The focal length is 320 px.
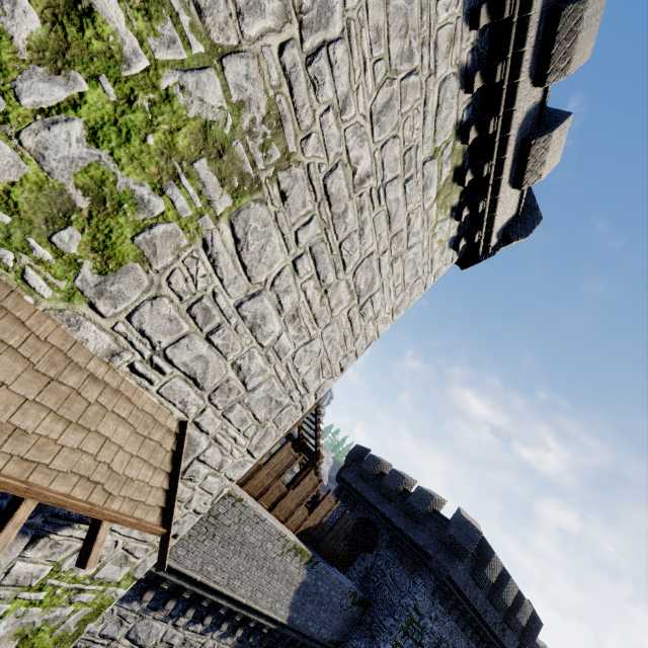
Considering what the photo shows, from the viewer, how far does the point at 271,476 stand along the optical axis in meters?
11.8

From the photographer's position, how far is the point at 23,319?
3248 mm

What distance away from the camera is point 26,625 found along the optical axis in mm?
5016

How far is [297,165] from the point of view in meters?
4.76

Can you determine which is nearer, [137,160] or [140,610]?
[137,160]

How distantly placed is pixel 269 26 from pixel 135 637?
50.2ft

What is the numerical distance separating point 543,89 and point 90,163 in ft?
33.0

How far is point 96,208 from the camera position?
11.0 ft

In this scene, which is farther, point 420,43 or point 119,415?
point 420,43

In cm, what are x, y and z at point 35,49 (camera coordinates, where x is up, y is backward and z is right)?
(223, -263, -234)

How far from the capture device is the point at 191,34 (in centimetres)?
327

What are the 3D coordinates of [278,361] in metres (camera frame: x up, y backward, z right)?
(-0.75, -6.41, -0.89)

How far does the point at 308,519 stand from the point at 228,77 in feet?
48.5

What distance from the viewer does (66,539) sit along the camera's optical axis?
483cm

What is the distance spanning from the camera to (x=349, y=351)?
811 cm

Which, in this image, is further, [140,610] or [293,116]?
[140,610]

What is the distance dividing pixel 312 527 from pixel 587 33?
1775 centimetres

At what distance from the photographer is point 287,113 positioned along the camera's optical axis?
4.31 metres

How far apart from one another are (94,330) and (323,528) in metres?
14.1

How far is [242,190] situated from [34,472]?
398 cm

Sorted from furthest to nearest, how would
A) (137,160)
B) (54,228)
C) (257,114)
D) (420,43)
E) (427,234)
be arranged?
(427,234)
(420,43)
(257,114)
(137,160)
(54,228)

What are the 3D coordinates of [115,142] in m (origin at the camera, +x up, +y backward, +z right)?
(1.81, -3.23, -2.07)

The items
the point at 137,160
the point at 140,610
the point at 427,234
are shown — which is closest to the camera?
the point at 137,160
